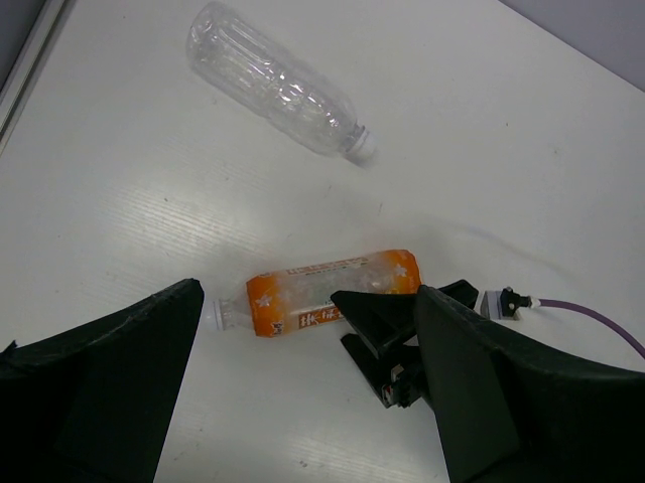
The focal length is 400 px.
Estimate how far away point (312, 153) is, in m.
0.434
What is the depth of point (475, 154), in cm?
48.3
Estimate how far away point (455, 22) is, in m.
0.480
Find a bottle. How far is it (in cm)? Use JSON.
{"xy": [234, 57], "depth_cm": 38.5}
